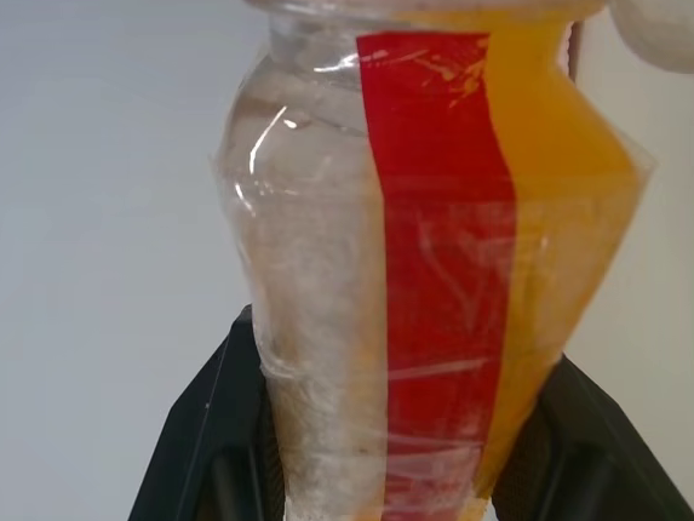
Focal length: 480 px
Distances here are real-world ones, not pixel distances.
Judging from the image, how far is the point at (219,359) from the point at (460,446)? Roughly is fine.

About 36 millimetres apart.

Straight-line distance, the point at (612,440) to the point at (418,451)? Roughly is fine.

My estimate is 25 millimetres.

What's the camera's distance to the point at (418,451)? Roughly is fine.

Looks like 65 millimetres.

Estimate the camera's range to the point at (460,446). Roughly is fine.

The depth is 66 millimetres.

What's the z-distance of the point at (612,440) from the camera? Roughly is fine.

63 millimetres or so.

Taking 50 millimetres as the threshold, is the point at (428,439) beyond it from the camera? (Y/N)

Y

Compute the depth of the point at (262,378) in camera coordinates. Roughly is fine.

Looks like 65 millimetres.

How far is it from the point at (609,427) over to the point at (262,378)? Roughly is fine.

It's about 47 millimetres.

